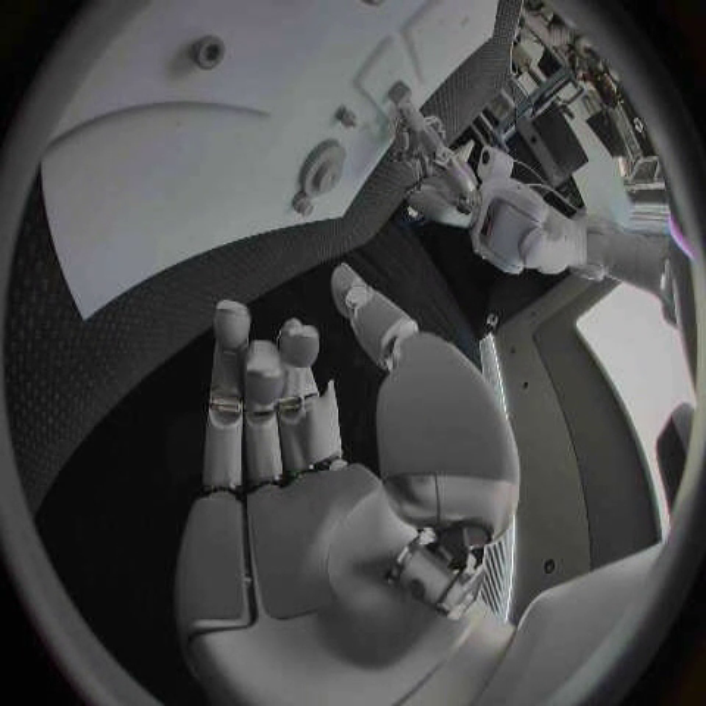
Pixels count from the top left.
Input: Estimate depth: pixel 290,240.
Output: 27.9 cm
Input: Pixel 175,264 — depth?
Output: 12.3 cm
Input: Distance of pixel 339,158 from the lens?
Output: 17.6 cm
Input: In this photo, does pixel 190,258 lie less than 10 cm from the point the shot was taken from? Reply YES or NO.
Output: NO
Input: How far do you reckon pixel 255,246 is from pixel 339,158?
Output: 12.9 cm
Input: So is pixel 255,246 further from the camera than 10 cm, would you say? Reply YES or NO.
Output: YES
